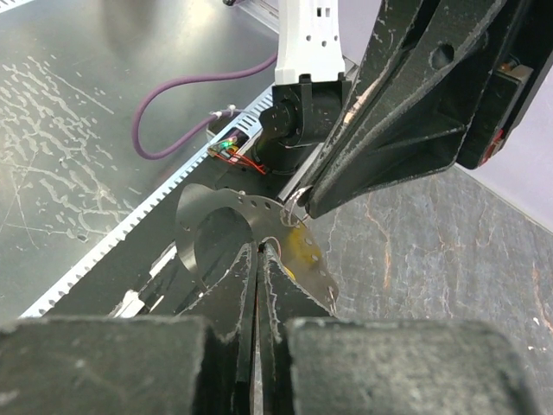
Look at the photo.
> Find the depth of the point at 105,93.
0.481 m
> Find the depth of the point at 472,208.
0.606 m
> Find the depth of the point at 455,236.
0.563 m
> Find the depth of the point at 525,188.
0.694 m
